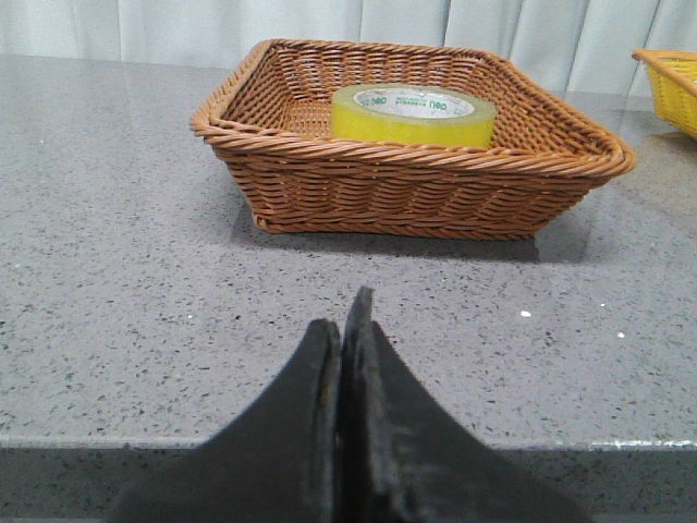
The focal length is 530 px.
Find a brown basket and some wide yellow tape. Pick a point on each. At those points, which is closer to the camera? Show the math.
Brown basket: at (303, 179), depth ~ 27.7 cm
Wide yellow tape: at (465, 119), depth ~ 32.9 cm
Comparison: 27.7 < 32.9
Closer to the camera: brown basket
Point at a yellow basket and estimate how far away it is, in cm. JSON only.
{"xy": [671, 70], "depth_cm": 54.0}
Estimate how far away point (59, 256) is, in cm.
27.7
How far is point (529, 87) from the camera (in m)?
0.42
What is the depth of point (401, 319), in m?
0.25
